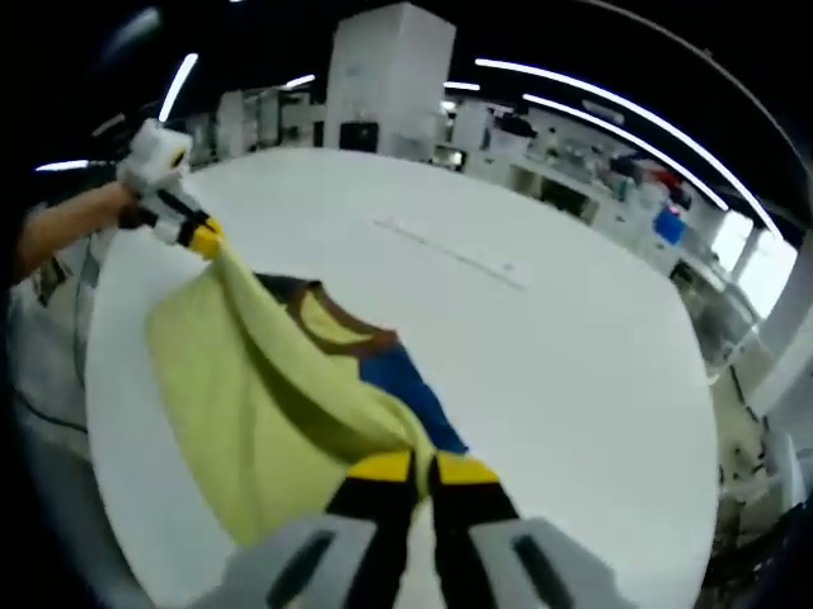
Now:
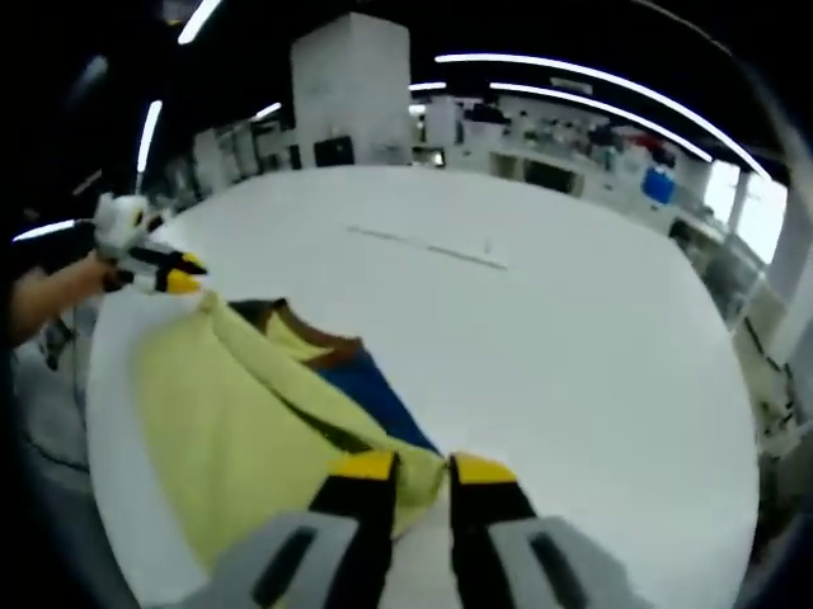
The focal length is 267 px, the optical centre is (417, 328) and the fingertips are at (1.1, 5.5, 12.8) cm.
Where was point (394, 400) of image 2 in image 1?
[426, 393]
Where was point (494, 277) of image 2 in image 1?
[509, 291]
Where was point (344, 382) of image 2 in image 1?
[376, 374]
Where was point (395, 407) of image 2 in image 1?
[427, 400]
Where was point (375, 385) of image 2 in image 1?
[409, 379]
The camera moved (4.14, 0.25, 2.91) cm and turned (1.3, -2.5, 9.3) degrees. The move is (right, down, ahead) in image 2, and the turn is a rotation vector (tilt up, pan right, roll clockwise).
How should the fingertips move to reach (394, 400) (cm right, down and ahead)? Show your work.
Same point in image 1: (426, 393)
Lens distortion: small
Corrected for the turn = (426, 393) rotated by (-1.3, 2.5, -9.3) degrees = (449, 396)
Disparity in x = 449 - 394 = 55 px
Pixels from centre = 449 - 417 = 32 px
Depth = (focal length * move right - pixels from centre * move ahead) / disparity = (267 * 4.14 - 32 * 2.91) / 55 = (1105.38 - 93.12) / 55 = 1012.26 / 55 = 18.4 cm
Right of the camera = (x - centre x) * depth / focal length = (394 - 417) * 18.4 / 267 = -1.6 cm
Down from the camera = (y - centre y) * depth / focal length = (400 - 328) * 18.4 / 267 = 5.0 cm
Offset = (right, down, depth) - fingertips = (-1.6, 5.0, 18.4) - (1.1, 5.5, 12.8) = (-2.7, -0.5, 5.6) cm
Would the fingertips close on that exact spot? no
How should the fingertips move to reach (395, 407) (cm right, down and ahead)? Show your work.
Same point in image 1: (427, 400)
Lens distortion: small
Corrected for the turn = (427, 400) rotated by (-1.3, 2.5, -9.3) degrees = (451, 403)
Disparity in x = 451 - 395 = 56 px
Pixels from centre = 451 - 417 = 34 px
Depth = (focal length * move right - pixels from centre * move ahead) / disparity = (267 * 4.14 - 34 * 2.91) / 56 = (1105.38 - 98.94) / 56 = 1006.44 / 56 = 18.0 cm
Right of the camera ≈ -1.5 cm
Down from the camera ≈ 5.6 cm
Offset = (right, down, depth) - fingertips = (-1.5, 5.6, 18.0) - (1.1, 5.5, 12.8) = (-2.6, 0.1, 5.2) cm
Would the fingertips close on that exact spot? no
